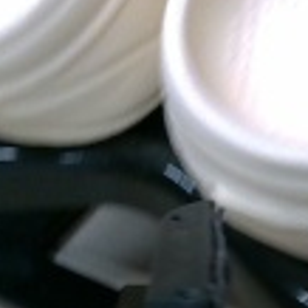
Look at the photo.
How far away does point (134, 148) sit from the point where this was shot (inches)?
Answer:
7.2 inches.
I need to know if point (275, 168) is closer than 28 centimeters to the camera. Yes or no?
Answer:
Yes.
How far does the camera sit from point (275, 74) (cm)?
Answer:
15.4 centimeters.
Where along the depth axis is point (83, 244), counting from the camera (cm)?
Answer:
31.7 centimeters.
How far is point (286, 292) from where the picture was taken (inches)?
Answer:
5.6 inches.
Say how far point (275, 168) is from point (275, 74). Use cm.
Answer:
3.1 centimeters.
